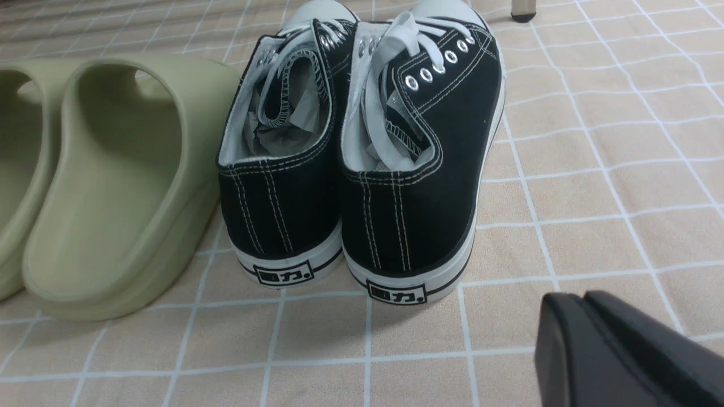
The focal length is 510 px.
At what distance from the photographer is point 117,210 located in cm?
33.5

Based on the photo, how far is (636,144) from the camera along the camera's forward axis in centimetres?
33.2

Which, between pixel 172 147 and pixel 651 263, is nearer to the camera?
pixel 651 263

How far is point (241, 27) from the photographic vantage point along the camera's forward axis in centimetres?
54.8

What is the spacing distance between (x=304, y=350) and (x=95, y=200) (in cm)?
18.1

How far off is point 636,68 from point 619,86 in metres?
0.03

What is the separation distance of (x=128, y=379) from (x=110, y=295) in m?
0.05

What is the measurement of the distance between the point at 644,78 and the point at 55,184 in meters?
0.41

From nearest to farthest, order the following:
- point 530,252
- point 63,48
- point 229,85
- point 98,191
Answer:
point 530,252 → point 98,191 → point 229,85 → point 63,48

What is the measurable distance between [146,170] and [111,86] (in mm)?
70

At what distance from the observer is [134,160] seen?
37.0 centimetres

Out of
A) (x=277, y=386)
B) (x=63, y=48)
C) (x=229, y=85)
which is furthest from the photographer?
(x=63, y=48)

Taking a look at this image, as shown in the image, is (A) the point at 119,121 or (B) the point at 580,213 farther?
(A) the point at 119,121

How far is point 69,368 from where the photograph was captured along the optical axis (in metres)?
0.27

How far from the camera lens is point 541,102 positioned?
37.8cm

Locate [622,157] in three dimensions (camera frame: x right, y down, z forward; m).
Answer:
(0.158, -0.035, 0.326)

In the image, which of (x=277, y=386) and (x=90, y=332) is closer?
(x=277, y=386)

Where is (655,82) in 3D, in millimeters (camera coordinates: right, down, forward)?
(206, -95, 376)

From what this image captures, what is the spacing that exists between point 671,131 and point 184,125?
1.025 ft

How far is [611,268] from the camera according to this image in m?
0.27

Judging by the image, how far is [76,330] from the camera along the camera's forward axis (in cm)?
29.1

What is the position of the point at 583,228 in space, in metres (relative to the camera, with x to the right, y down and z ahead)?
(0.119, 0.009, 0.290)

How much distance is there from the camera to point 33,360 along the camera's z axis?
28.1cm
